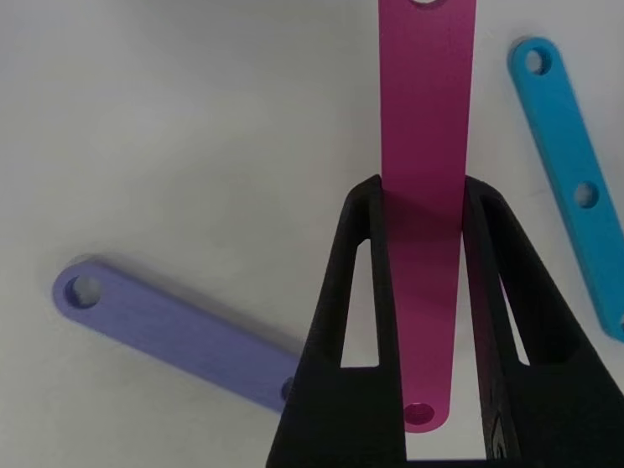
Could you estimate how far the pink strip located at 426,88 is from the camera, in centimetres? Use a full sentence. Measured from the camera, the pink strip located at 426,88 is 10.7 centimetres away.
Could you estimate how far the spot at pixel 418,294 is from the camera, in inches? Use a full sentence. The spot at pixel 418,294 appears at a camera distance of 5.1 inches.
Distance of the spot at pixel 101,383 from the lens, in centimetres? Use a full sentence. From the lens, the spot at pixel 101,383 is about 18.1 centimetres away.
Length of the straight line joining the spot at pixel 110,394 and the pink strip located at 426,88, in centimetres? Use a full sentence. The vector from the spot at pixel 110,394 to the pink strip located at 426,88 has a length of 13.9 centimetres.
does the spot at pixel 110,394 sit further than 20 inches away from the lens No.
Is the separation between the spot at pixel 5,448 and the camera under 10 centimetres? No.
